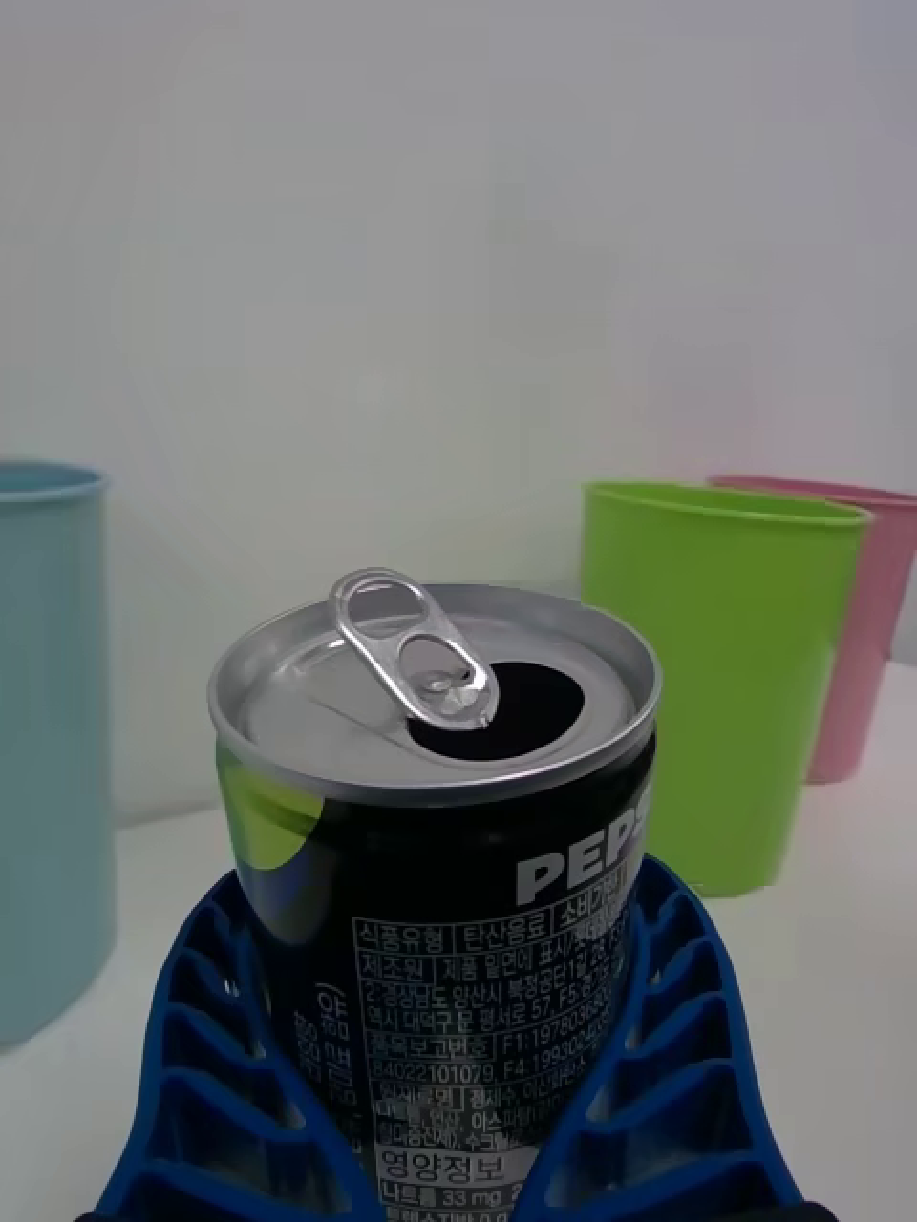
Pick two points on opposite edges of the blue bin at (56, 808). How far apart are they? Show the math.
Real size ≈ 24.7 cm
Edges: (57, 464), (57, 1012)
Size in pixels = 1012 - 464 = 548 px
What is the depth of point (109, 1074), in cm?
29.7
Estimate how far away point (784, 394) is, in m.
0.684
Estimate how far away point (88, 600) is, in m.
0.299
